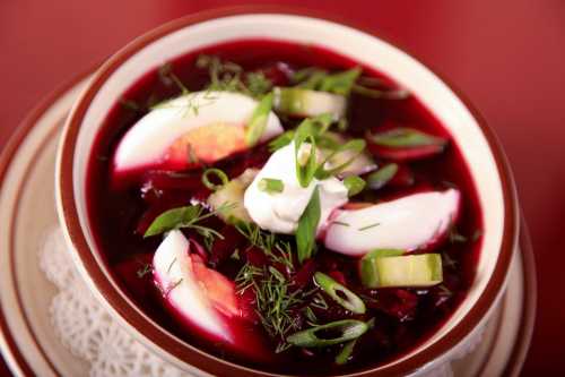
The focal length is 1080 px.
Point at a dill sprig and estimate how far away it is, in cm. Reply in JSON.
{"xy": [272, 300], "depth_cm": 30.0}
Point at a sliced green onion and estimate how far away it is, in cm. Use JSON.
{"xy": [333, 326], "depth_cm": 30.3}
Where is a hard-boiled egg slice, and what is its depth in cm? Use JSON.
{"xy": [190, 130], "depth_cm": 33.1}
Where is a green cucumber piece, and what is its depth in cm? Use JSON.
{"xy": [400, 270], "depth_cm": 31.2}
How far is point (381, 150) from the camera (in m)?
0.349
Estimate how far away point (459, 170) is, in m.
0.346
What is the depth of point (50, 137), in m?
0.352
